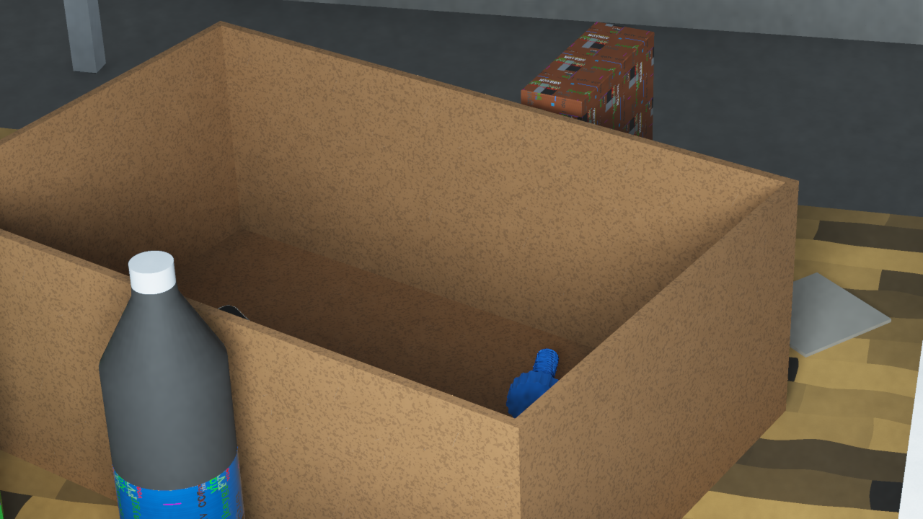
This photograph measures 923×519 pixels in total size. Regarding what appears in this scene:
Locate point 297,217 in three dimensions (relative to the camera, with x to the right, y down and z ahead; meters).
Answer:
(-0.157, -0.040, 1.999)

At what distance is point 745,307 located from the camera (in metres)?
1.629

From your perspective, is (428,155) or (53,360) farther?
(428,155)

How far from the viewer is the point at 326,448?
4.907ft

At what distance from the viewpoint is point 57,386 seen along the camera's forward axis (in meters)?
1.658

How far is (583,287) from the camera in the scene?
1822mm

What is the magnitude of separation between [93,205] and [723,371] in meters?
0.598

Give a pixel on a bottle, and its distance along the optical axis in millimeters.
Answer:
(169,404), 1397 millimeters

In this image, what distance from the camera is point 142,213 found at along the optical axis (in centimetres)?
192.3

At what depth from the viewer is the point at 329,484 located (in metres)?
1.512

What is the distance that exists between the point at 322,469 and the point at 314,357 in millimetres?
97

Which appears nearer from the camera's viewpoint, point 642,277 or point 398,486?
point 398,486

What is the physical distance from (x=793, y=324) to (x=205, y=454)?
2.135 feet

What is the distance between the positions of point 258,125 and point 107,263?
0.649 ft

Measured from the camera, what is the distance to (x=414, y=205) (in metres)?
1.899

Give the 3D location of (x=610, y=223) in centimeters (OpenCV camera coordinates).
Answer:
(12.6, -3.1, 177.2)

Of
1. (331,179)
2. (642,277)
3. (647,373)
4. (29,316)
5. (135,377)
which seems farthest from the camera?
(331,179)

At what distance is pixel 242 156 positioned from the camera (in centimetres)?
200.6
